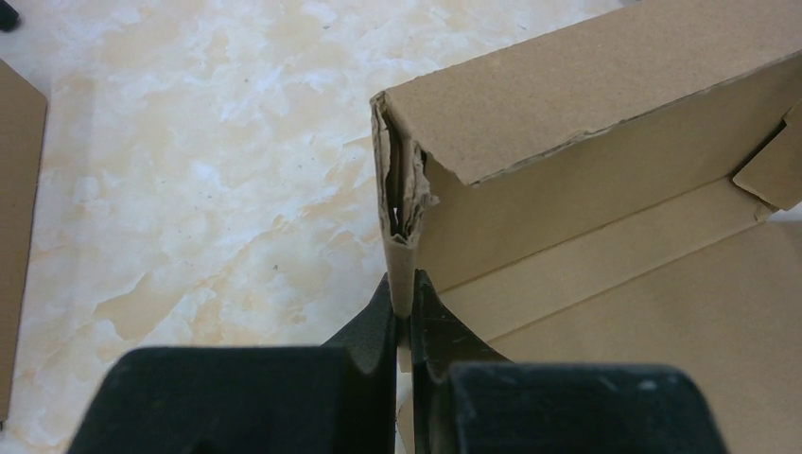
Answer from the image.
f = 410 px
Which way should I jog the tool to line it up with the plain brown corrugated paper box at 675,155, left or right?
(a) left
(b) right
(b) right
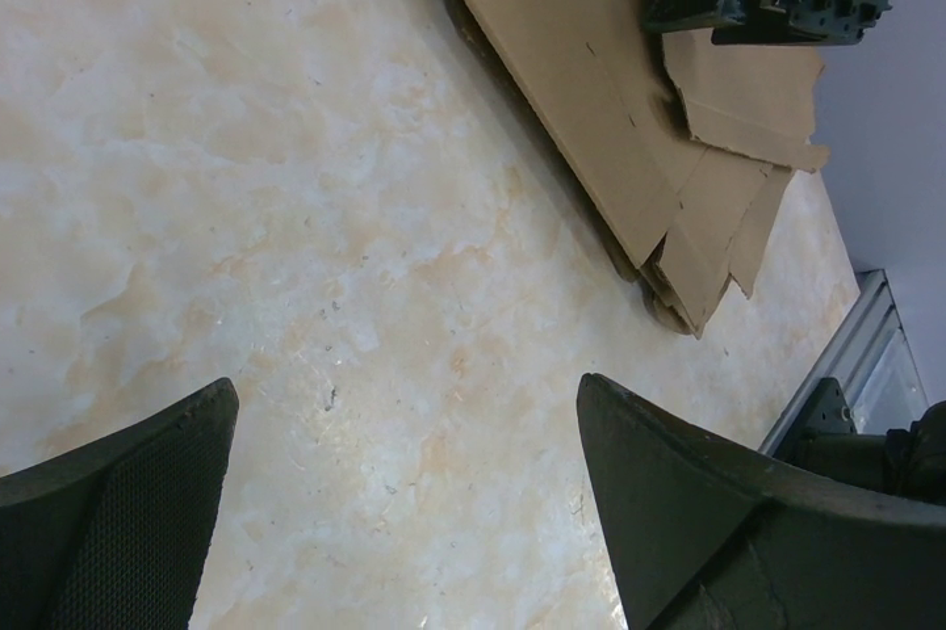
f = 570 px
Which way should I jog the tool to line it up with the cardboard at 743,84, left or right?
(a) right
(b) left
(a) right
